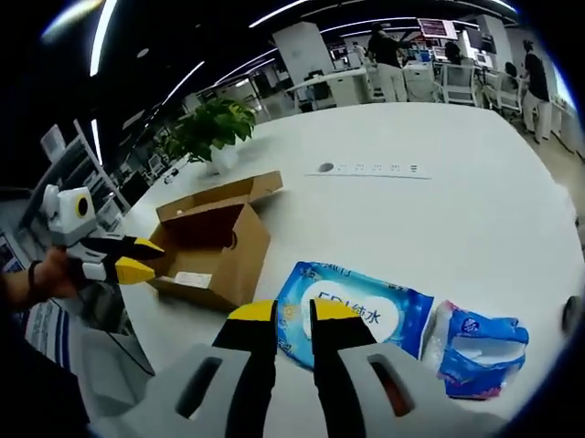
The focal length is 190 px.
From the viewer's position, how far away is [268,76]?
182.15 inches

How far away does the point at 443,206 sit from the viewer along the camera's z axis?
0.26 meters

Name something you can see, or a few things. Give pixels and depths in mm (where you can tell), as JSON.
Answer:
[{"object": "small dark disc", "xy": [327, 169], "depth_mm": 460}, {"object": "wipes pack", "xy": [366, 309], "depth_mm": 175}, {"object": "smaller blue-and-white tissue pack", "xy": [481, 344]}, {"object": "box", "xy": [215, 240], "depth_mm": 400}]

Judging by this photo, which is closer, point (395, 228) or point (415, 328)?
point (415, 328)

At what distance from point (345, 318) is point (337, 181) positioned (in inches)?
14.16

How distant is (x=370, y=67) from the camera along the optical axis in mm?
1913

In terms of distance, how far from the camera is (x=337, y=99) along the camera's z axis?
2.59 m

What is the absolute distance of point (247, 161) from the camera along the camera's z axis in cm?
70.5

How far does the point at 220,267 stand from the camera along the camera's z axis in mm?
227

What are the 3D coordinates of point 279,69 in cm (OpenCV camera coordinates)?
(-41.8, -426.4, 443.8)

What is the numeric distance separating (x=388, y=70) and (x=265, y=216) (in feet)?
8.19

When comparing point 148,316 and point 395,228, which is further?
point 148,316

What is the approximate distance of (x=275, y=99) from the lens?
4.60m

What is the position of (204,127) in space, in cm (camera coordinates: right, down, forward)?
(-30.9, -30.7, 56.7)

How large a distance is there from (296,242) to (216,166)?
54.0 cm

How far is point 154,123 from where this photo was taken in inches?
172.37

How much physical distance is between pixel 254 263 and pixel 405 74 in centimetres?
282.2
